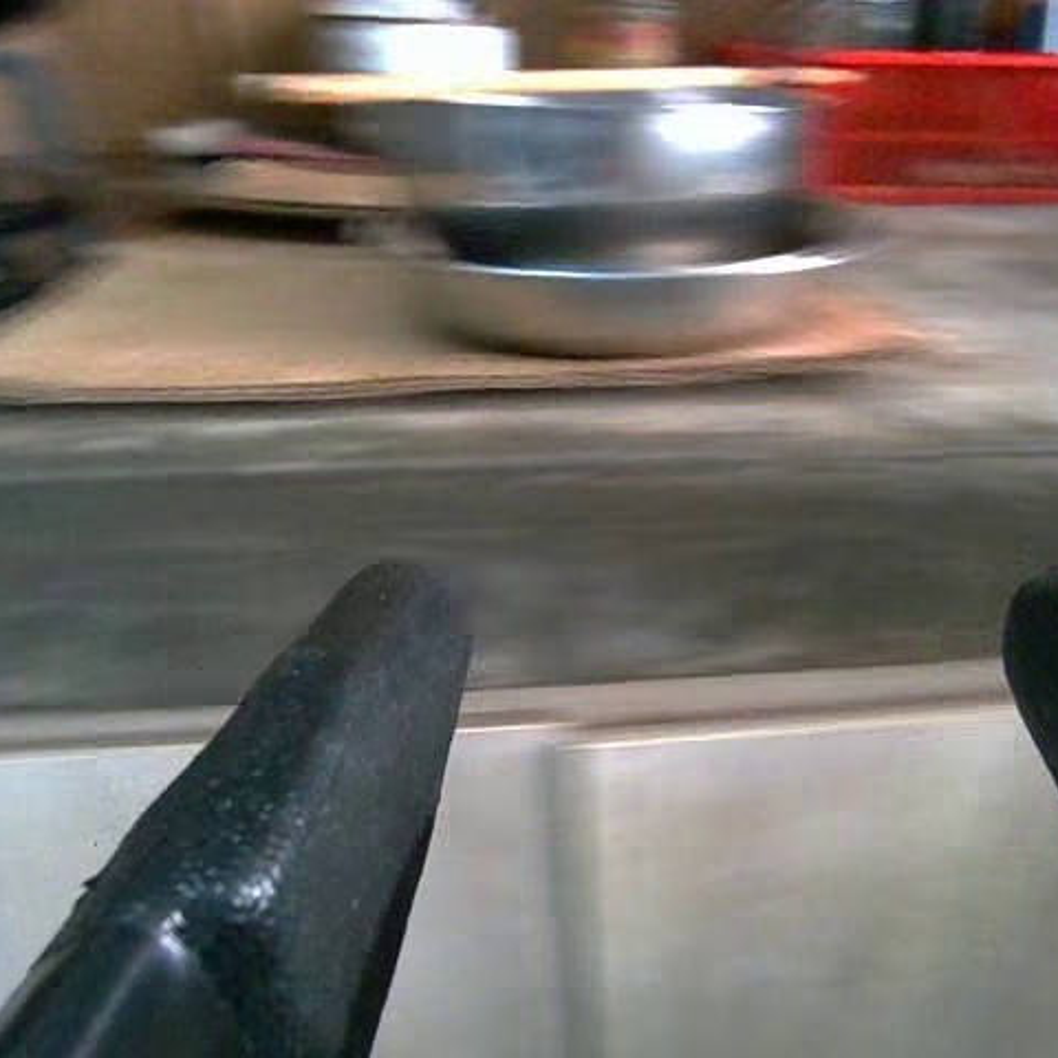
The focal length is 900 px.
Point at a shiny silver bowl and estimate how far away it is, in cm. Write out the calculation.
Position in the image: (620, 177)
Opposite edges: (412, 183), (798, 173)
Size in pixels = √((798 - 412)² + (183 - 173)²) = 386 px
Actual size ≈ 11.7 cm
Distance from the camera = focal length × actual size / size in pixels = 900 × 11.7 / 386 = 27.3 cm
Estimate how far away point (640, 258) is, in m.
0.27
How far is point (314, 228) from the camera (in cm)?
40.1
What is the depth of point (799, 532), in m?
0.25
